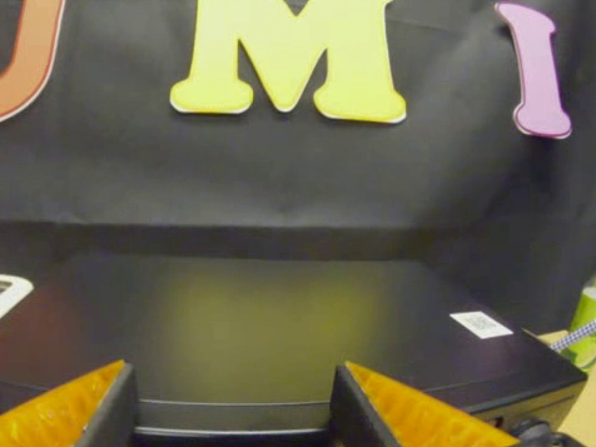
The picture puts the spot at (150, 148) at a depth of 54 centimetres.
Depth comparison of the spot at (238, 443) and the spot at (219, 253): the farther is the spot at (219, 253).
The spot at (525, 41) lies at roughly 65 centimetres from the camera.
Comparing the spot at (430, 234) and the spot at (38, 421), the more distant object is the spot at (430, 234).
